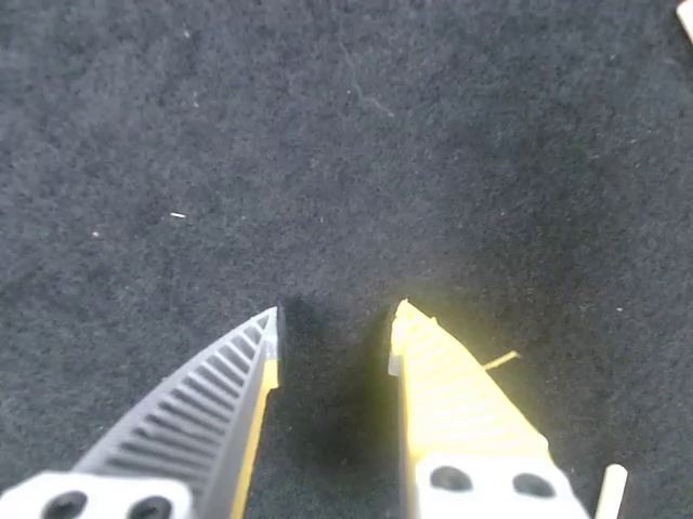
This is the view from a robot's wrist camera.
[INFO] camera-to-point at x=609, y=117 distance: 12.1 cm
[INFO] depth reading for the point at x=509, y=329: 13.4 cm
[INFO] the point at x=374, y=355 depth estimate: 13.0 cm
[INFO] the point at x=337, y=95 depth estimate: 11.2 cm
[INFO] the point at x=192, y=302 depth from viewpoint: 12.1 cm
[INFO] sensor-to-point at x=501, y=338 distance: 13.4 cm
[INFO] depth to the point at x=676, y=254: 13.4 cm
